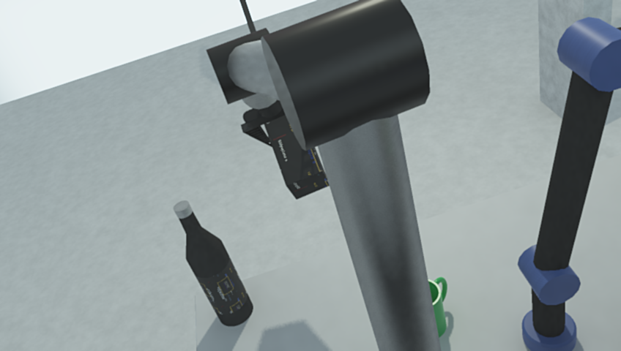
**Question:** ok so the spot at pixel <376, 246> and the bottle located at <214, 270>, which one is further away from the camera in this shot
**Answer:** The bottle located at <214, 270>

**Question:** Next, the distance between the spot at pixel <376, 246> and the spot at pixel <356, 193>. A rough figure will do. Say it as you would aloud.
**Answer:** Six centimetres

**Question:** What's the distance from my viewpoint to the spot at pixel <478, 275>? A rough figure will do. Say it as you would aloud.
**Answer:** One hundred ten centimetres

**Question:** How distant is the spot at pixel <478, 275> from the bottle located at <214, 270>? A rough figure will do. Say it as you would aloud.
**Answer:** Fifty-one centimetres

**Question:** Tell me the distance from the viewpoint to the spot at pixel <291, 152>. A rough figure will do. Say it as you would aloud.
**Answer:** One hundred centimetres

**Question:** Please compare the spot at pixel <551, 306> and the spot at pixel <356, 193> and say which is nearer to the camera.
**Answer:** The spot at pixel <356, 193>

